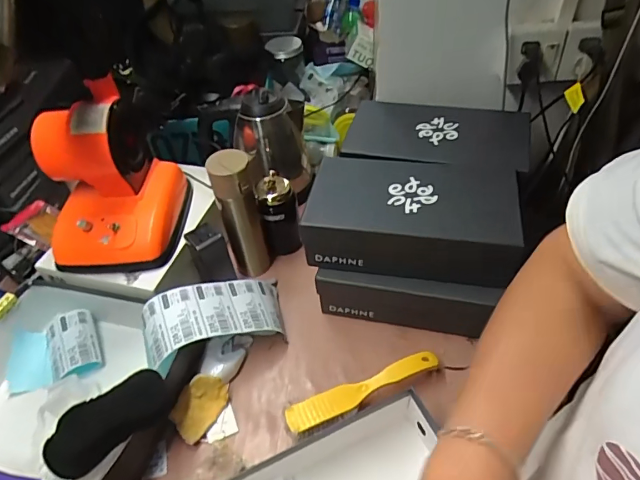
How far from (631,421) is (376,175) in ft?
1.608

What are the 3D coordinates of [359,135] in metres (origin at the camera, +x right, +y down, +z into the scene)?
(0.064, -0.171, 0.726)

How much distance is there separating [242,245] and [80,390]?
32.4 cm

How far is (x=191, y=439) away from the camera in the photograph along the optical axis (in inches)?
24.02

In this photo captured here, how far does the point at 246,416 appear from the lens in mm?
626

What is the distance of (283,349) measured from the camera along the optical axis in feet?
2.306

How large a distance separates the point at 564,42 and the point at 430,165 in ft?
0.970

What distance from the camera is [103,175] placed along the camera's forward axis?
65.4 centimetres

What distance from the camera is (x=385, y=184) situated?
657 millimetres

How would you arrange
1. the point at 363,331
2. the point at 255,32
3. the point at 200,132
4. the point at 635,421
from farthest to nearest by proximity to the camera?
1. the point at 255,32
2. the point at 200,132
3. the point at 363,331
4. the point at 635,421

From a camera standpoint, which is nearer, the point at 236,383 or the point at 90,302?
the point at 236,383

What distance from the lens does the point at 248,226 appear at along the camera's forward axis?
0.738 meters

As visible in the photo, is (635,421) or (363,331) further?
(363,331)

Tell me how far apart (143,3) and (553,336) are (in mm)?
1923

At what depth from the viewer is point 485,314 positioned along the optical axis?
0.636 m

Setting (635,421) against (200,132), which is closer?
(635,421)

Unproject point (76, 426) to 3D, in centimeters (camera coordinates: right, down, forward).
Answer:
(-28.8, 22.1, 52.5)

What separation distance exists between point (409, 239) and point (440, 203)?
78 millimetres

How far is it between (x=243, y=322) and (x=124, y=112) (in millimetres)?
368

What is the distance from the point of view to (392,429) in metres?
0.605

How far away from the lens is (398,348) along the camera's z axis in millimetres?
683

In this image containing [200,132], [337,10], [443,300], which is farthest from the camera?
[337,10]

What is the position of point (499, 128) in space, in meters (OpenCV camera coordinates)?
(0.304, -0.190, 0.752)
